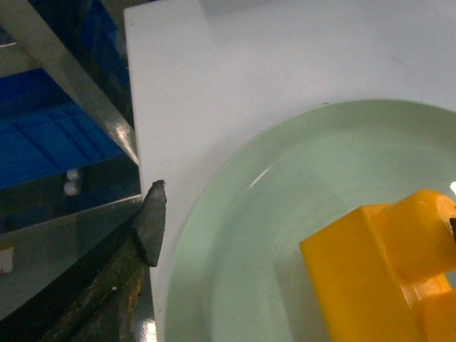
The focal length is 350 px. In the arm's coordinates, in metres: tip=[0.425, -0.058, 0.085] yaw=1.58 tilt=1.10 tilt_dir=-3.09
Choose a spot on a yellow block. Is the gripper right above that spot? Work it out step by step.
Yellow block: pixel (390, 277)
Where the gripper would land: (307, 259)
Gap right in the picture: about 0.026 m
Gap up in the picture: about -0.012 m
Picture right, in the arm's axes = (cos(yaw), sin(yaw)) = (cos(1.58), sin(1.58)) = (-0.009, 1.000)
Picture up, in the arm's axes = (-sin(yaw), cos(yaw)) = (-1.000, -0.009)
Move = gap right * picture right + gap up * picture up = 0.026 * (-0.009, 1.000) + (-0.012) * (-1.000, -0.009) = (0.012, 0.026) m
Goal = tip + move = (0.425, -0.058) + (0.012, 0.026) = (0.437, -0.032) m
Distance to move = sqrt(0.012^2 + 0.026^2) = 0.029 m
Lined up (within 0.02 m)? 0.029 >= 0.02, so no
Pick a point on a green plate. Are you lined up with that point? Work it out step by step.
Green plate: pixel (249, 271)
Where the gripper would land: (307, 259)
Gap right in the picture: about -0.026 m
Gap up in the picture: about 0.000 m
Picture right, in the arm's axes = (cos(yaw), sin(yaw)) = (cos(1.58), sin(1.58)) = (-0.009, 1.000)
Picture up, in the arm's axes = (-sin(yaw), cos(yaw)) = (-1.000, -0.009)
Move = gap right * picture right + gap up * picture up = -0.026 * (-0.009, 1.000) + 0.000 * (-1.000, -0.009) = (0.000, -0.026) m
Goal = tip + move = (0.425, -0.058) + (0.000, -0.026) = (0.425, -0.084) m
Distance to move = sqrt(0.000^2 + (-0.026)^2) = 0.026 m
Lined up (within 0.02 m)? 0.026 >= 0.02, so no
